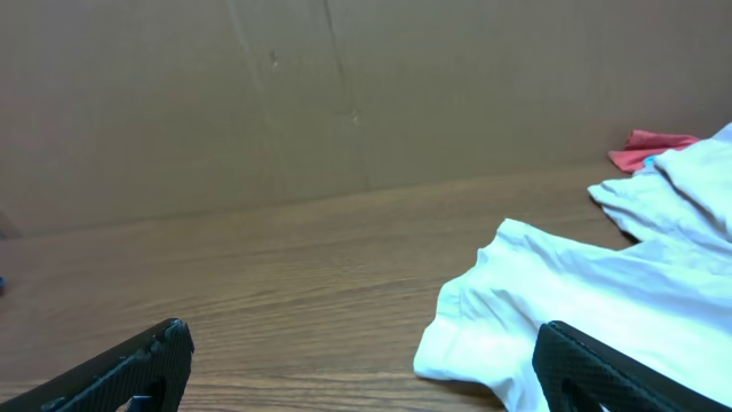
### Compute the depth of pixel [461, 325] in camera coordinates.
approx. 0.322 metres

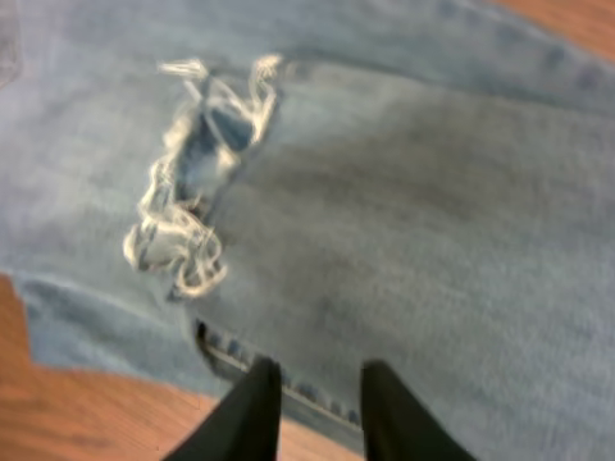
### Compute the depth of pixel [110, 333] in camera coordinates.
approx. 0.235 metres

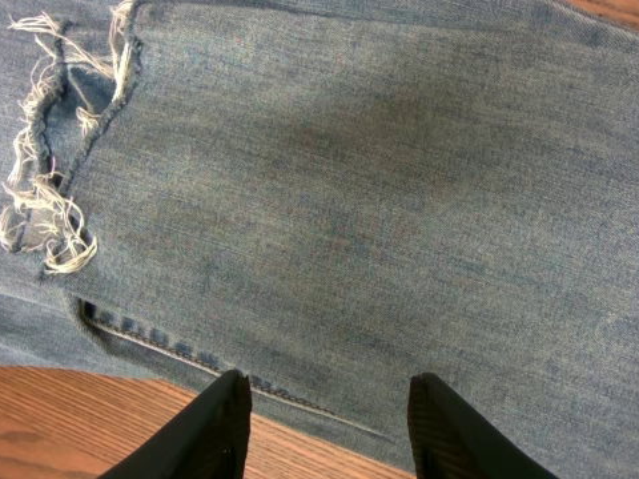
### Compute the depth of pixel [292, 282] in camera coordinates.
approx. 0.191 metres

